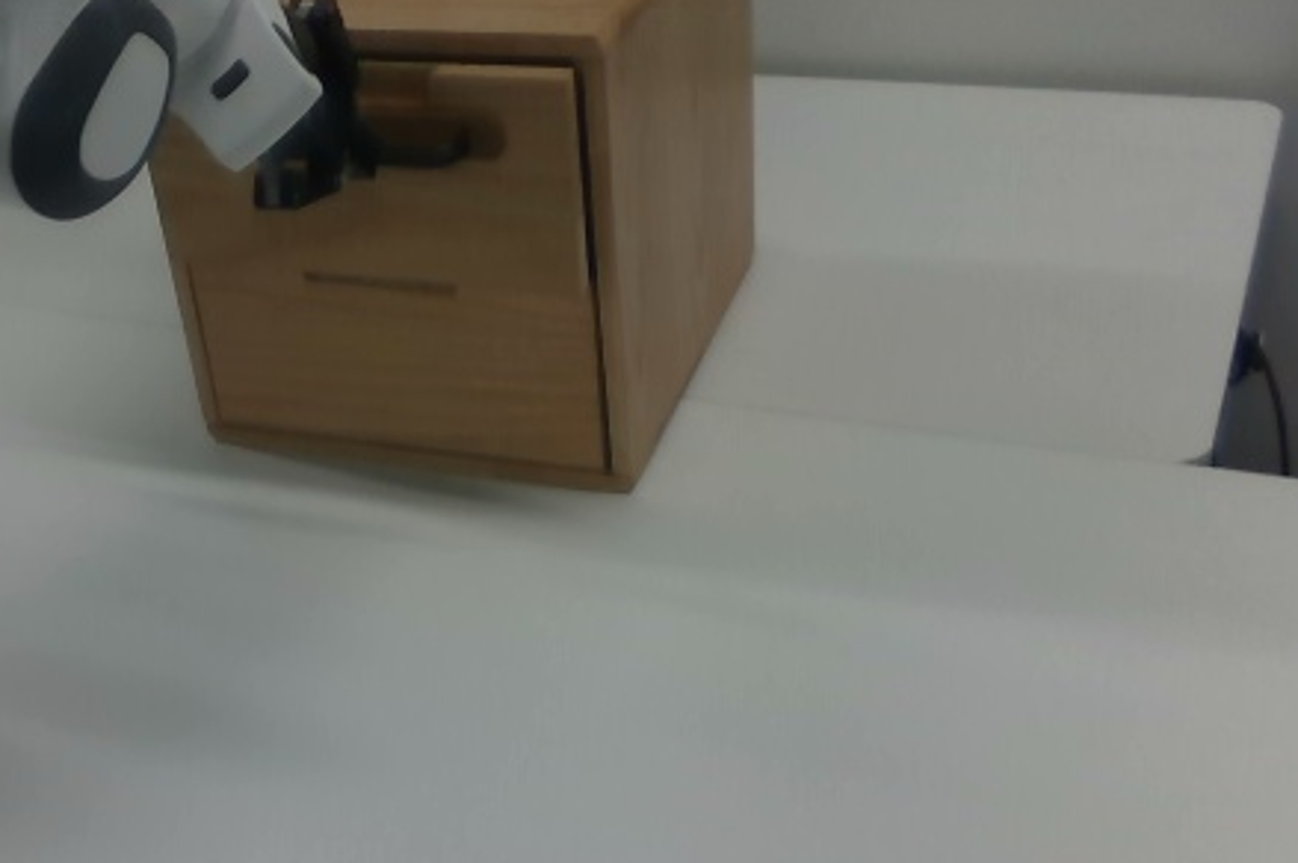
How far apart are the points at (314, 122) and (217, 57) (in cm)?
12.7
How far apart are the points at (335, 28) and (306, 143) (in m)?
0.07
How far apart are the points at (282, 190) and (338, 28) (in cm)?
10.9
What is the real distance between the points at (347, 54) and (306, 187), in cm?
9.2
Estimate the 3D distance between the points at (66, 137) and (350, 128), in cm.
30.5
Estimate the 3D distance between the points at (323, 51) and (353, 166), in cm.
7.2
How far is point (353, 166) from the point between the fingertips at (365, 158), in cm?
2.8
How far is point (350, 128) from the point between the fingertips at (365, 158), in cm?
2.9
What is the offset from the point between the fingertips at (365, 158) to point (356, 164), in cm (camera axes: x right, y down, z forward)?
-0.5, 0.9, -3.0
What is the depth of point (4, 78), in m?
0.81
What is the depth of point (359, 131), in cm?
109.7
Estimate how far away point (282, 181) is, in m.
1.03
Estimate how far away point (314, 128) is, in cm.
102.5
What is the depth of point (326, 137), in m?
1.04
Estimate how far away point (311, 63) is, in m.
0.98
